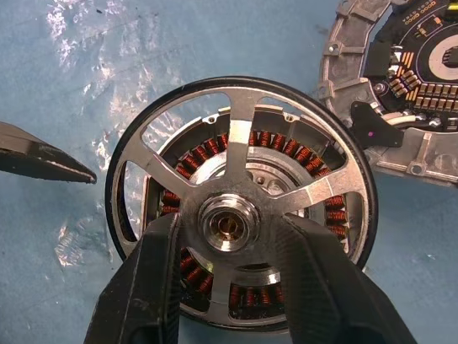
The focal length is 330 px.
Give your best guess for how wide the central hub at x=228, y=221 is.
1.7cm
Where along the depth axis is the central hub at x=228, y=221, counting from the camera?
9.8cm
